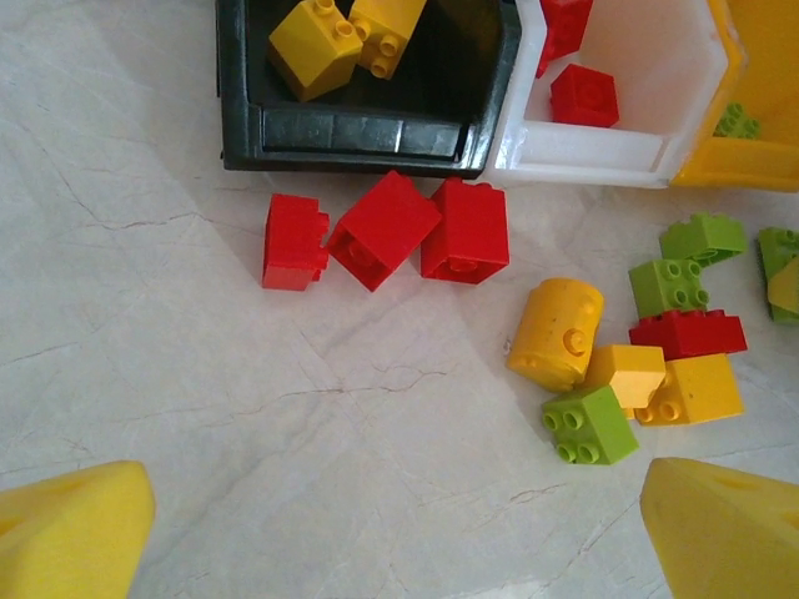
In the image, to move the lime green brick at (591, 424) to the yellow cylinder, is the direction down or up?
Answer: up
With an aperture of 7 cm, is the gripper wide enough for the lime green brick at (591, 424)?
Answer: yes
